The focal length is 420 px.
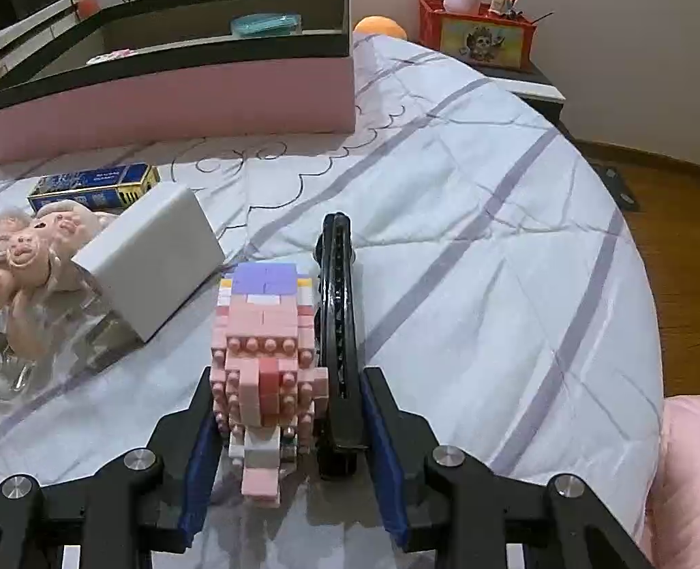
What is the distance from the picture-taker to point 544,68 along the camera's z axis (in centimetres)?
126.9

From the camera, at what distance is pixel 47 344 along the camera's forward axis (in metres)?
0.13

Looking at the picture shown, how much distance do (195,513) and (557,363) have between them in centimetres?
12.5

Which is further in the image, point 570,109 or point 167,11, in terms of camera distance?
point 570,109

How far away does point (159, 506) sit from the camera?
6.2cm

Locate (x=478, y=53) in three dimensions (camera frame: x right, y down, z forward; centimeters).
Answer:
(39.7, -66.2, 105.9)

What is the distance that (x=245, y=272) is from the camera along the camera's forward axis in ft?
0.34

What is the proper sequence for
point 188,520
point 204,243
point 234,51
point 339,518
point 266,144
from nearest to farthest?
point 188,520 < point 339,518 < point 204,243 < point 234,51 < point 266,144

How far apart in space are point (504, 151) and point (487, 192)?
0.04 m

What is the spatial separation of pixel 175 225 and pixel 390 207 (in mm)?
94

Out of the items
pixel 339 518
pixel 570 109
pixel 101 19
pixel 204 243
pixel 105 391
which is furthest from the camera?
pixel 570 109

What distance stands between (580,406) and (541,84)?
120.3cm

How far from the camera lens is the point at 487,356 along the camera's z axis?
0.457ft

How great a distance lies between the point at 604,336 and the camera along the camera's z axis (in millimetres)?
144

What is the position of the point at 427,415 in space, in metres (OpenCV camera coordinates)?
(0.025, 0.040, 0.126)

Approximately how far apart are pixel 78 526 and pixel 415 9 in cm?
145.8

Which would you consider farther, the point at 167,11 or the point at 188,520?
the point at 167,11

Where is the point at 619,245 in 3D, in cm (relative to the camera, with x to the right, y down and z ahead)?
(13.6, -1.8, 17.8)

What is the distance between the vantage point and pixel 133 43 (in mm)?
367

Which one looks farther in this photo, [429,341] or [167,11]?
[167,11]

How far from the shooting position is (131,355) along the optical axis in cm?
13.7

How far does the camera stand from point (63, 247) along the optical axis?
0.13 m

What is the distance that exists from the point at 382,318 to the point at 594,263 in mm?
105
